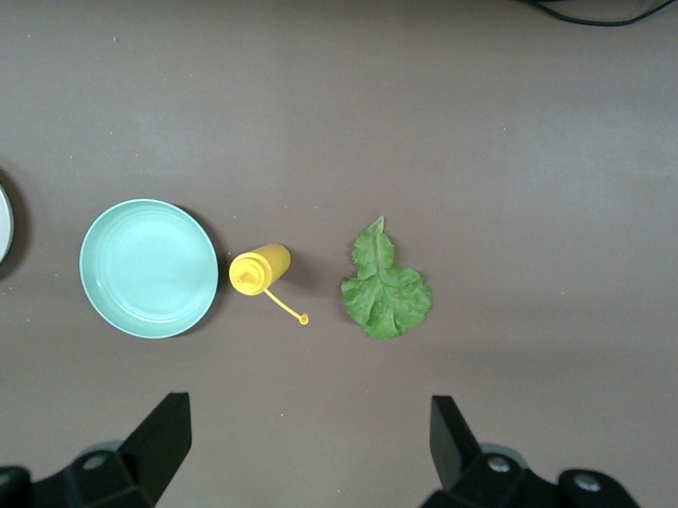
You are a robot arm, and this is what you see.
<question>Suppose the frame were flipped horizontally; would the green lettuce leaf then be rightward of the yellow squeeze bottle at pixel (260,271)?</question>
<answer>no</answer>
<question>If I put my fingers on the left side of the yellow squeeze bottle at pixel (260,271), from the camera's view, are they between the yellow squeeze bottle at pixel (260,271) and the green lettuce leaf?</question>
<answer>no</answer>
